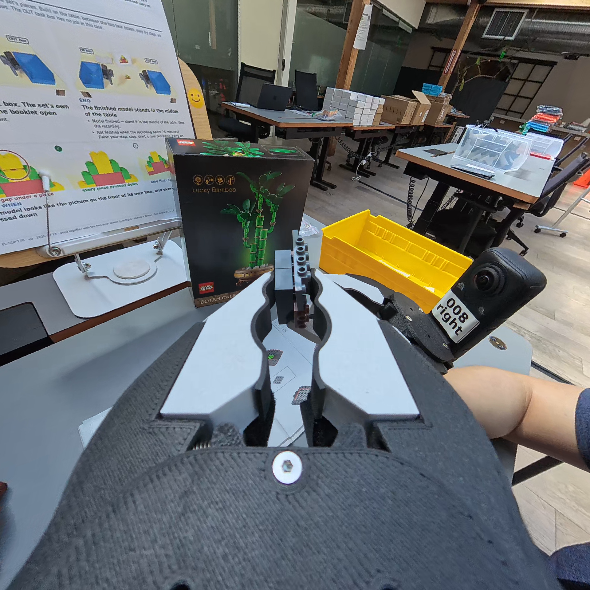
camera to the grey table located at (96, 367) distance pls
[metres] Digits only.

0.352

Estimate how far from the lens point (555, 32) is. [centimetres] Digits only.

479.2

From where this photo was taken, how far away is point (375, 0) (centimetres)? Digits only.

497.6

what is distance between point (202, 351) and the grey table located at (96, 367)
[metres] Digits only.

0.378

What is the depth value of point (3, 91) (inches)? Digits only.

10.2

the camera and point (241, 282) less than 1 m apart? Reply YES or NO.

YES

